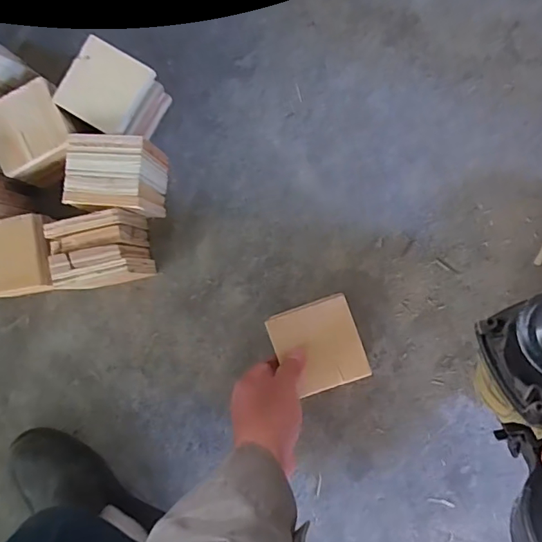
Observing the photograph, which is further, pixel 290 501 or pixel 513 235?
pixel 513 235

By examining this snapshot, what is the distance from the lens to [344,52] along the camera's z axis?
0.618 meters

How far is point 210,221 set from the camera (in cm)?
63.4

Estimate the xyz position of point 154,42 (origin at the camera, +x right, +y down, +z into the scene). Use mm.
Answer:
(-157, -309, 658)

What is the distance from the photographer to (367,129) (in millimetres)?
608

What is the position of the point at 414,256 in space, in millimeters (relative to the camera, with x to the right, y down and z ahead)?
(176, -18, 596)

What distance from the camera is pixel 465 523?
571 millimetres

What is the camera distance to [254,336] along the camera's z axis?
0.617m

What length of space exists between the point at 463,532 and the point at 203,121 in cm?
59.9

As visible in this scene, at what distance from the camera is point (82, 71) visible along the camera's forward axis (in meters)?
0.589

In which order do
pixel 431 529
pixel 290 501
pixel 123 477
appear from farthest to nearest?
pixel 123 477 > pixel 431 529 > pixel 290 501

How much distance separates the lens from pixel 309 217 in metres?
0.611

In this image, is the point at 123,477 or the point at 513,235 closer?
the point at 513,235

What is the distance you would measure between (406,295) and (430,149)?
0.593 feet

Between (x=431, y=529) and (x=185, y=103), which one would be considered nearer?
(x=431, y=529)

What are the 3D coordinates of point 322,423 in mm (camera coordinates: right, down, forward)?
(64, 187, 598)

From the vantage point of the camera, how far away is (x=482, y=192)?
1.927 ft

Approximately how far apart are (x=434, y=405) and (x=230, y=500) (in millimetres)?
317

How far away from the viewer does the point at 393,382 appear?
1.935 ft

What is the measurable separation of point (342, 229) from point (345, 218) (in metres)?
0.014

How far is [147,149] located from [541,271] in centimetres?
48.8

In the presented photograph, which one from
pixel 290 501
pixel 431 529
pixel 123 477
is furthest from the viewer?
pixel 123 477

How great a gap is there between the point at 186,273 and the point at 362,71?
341mm
